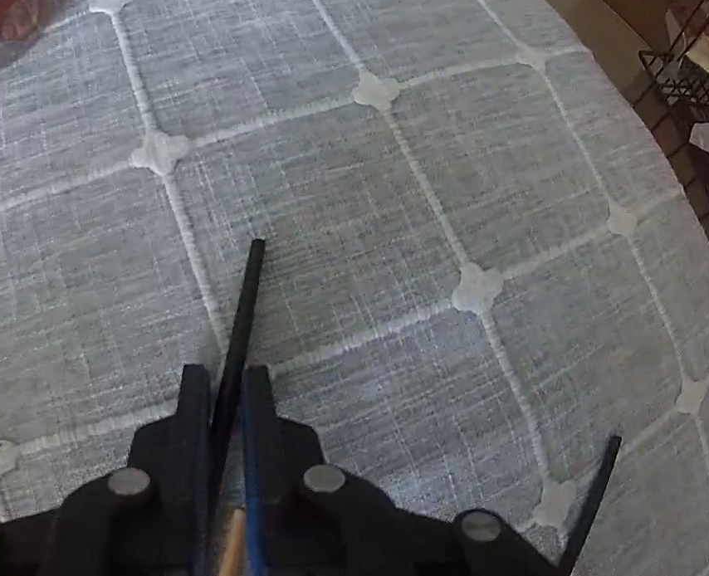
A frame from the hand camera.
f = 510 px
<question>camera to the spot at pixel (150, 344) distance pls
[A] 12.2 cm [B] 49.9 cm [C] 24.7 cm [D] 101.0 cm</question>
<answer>A</answer>
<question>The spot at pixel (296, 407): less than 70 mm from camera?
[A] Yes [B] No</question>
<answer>B</answer>
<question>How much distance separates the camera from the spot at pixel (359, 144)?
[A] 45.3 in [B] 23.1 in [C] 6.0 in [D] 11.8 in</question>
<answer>C</answer>
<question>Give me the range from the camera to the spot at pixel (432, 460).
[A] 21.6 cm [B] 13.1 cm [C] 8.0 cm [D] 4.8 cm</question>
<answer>B</answer>
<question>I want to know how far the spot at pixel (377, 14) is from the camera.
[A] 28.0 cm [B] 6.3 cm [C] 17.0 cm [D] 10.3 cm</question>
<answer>C</answer>
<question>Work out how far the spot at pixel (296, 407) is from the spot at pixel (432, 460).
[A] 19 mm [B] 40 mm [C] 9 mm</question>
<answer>B</answer>
